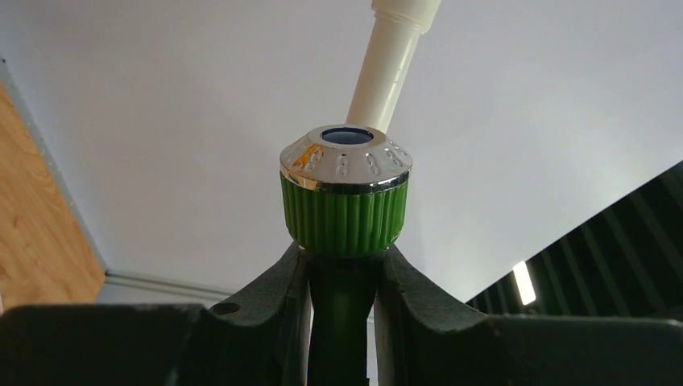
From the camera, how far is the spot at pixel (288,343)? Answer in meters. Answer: 0.066 meters.
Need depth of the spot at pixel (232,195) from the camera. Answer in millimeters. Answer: 629 millimeters.
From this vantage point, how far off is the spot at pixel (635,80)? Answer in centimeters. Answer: 46.0 centimeters.
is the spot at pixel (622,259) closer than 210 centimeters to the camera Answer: Yes.
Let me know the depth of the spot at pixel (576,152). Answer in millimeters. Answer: 555 millimeters.
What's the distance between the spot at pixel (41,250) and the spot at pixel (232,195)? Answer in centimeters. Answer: 31.7 centimeters.
